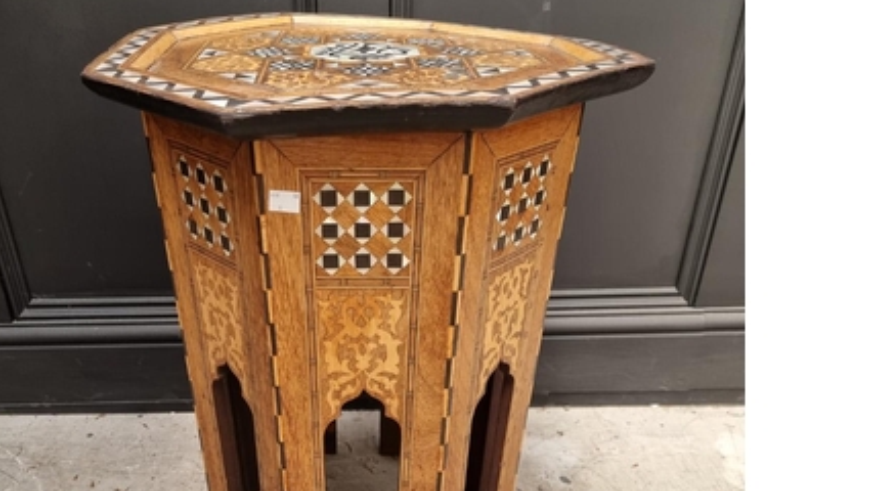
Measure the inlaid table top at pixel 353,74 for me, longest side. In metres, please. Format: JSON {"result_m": 0.450}
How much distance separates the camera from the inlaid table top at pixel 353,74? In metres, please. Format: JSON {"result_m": 0.767}
